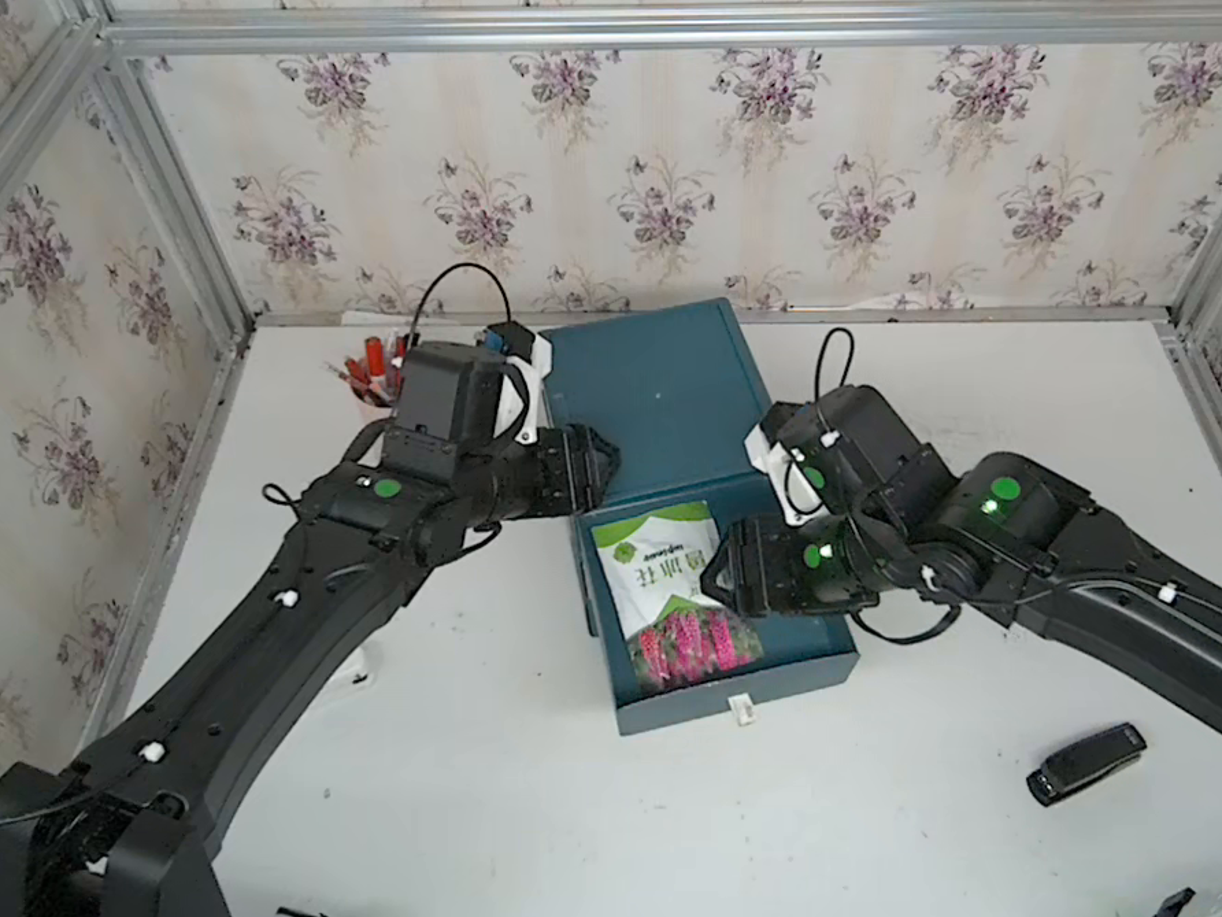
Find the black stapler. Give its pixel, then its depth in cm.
(1104, 753), 83.7 cm
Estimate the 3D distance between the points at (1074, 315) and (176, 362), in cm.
107.7
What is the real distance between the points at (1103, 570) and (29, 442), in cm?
87.7
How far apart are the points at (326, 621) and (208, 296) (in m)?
0.819
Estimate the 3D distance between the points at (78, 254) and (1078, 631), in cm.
93.5
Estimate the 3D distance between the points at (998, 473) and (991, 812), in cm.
44.9
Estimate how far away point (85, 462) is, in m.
0.970
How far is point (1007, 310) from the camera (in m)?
1.262
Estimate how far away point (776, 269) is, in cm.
122.9
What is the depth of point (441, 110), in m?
1.051
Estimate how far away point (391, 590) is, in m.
0.555
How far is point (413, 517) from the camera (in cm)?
56.8
